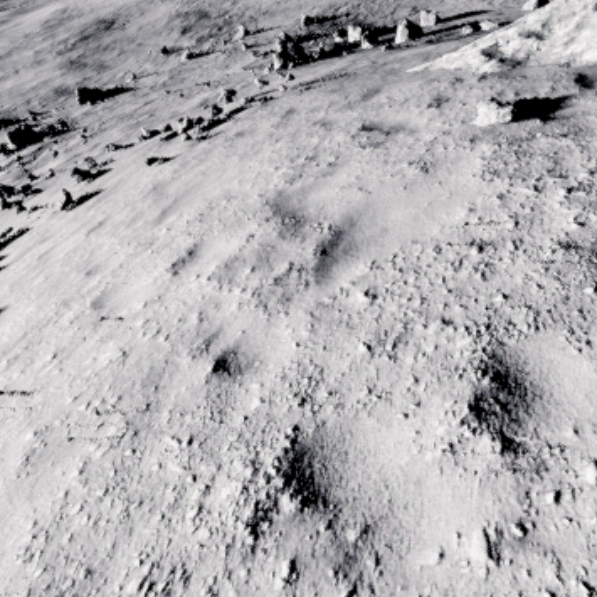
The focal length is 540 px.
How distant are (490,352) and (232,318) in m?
2.24

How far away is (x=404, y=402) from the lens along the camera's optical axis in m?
2.82

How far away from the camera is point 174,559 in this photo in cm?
273

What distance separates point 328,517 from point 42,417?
2892 millimetres

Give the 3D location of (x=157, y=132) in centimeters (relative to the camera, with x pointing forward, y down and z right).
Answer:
(1501, -447, -362)

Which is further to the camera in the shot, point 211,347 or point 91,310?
point 91,310

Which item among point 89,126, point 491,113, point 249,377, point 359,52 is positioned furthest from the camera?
point 89,126

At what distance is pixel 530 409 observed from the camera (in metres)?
2.40

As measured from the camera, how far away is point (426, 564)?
2081 mm

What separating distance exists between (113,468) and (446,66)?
29.3 feet

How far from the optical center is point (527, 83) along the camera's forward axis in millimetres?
6652

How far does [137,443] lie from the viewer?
3648mm

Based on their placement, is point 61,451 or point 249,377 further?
point 61,451

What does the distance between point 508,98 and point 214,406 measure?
5261 millimetres

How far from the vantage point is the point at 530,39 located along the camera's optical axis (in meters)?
7.99

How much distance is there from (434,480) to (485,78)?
23.1 ft

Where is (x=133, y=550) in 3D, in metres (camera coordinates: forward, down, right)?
(2.90, 1.25, -0.79)

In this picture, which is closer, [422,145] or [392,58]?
[422,145]

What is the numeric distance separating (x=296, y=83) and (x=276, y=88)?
50.1 inches

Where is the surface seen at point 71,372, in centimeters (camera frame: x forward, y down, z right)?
(498, 61, -187)

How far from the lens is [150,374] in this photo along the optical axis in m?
4.30

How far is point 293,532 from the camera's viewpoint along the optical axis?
2.51 metres

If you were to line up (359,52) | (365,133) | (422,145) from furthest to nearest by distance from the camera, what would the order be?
(359,52) > (365,133) > (422,145)
